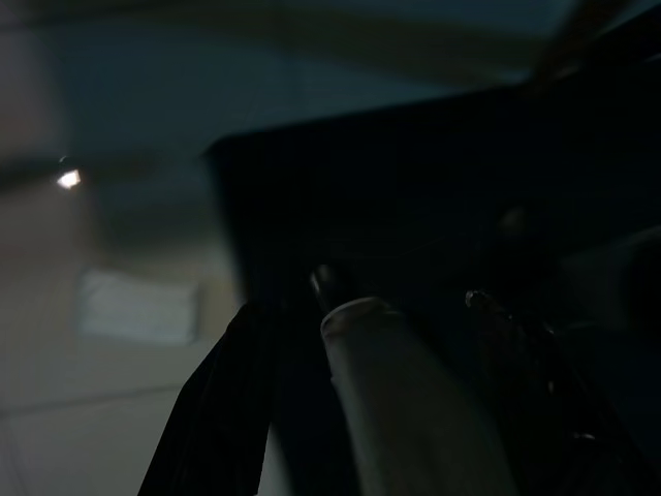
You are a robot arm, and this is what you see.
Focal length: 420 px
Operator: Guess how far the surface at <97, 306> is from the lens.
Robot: 63 cm
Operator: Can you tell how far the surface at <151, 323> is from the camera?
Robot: 64 cm
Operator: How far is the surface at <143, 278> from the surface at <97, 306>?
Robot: 8 cm
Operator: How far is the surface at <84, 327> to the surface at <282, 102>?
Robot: 45 cm
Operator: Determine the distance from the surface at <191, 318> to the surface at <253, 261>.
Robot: 13 cm
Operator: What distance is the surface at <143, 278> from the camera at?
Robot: 63 cm
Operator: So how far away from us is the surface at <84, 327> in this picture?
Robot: 64 cm
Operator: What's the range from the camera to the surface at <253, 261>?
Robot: 63 cm
